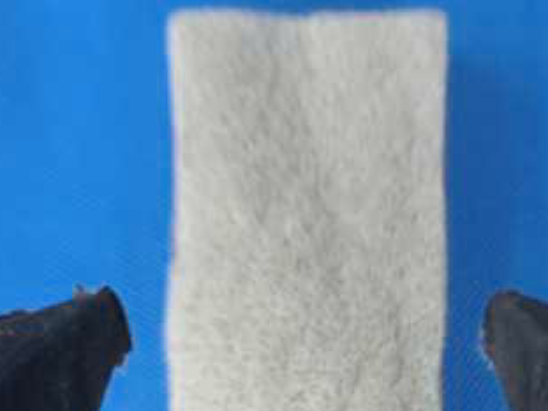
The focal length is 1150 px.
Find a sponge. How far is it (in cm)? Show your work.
Pixel: (305, 279)
Opposite edges: (168, 284), (444, 284)
Size in the image = 444 - 168 = 276 px
Actual size ≈ 5.8 cm
Distance = focal length * actual size / size in the image = 1150 * 5.8 / 276 = 24.2 cm
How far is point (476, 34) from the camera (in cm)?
27.0
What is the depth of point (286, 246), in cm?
23.9
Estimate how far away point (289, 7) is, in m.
0.271
